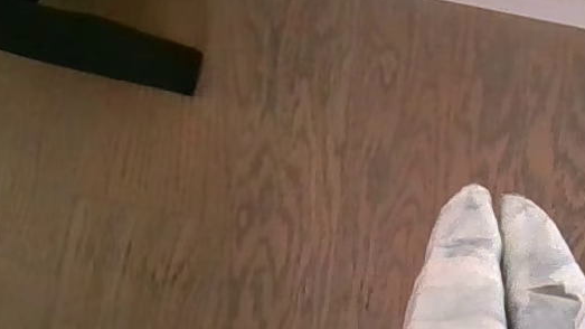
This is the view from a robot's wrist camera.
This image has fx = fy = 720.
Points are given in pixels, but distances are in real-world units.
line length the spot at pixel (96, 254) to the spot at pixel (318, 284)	191 mm
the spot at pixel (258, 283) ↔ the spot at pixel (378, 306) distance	104 mm
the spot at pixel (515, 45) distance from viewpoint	622 mm
